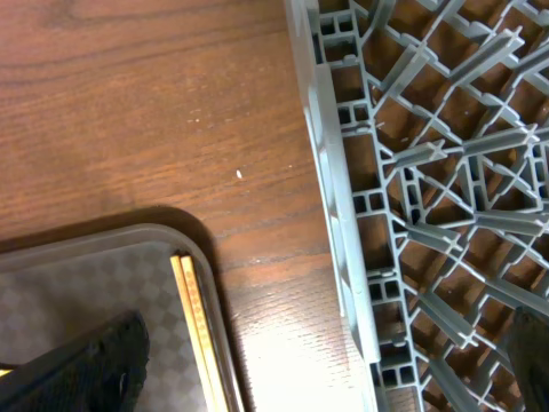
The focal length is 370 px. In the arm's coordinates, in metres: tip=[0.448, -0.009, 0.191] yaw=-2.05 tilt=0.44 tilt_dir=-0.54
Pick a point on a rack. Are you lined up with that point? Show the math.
Rack: pixel (472, 172)
Spot straight below the gripper: (313, 252)
Error right in the picture ≈ 0.121 m
Error up in the picture ≈ 0.063 m
Picture right, in the arm's axes = (cos(yaw), sin(yaw)) = (cos(-2.05), sin(-2.05)) = (-0.461, -0.887)
Picture up, in the arm's axes = (-sin(yaw), cos(yaw)) = (0.887, -0.461)
Move = error right * picture right + error up * picture up = 0.121 * (-0.461, -0.887) + 0.063 * (0.887, -0.461) = (0.000, -0.136) m
Target = tip + move = (0.448, -0.009) + (0.000, -0.136) = (0.448, -0.145) m
Length of the move = sqrt(0.000^2 + (-0.136)^2) = 0.136 m
Lined up (within 0.02 m)? 0.136 >= 0.02, so no
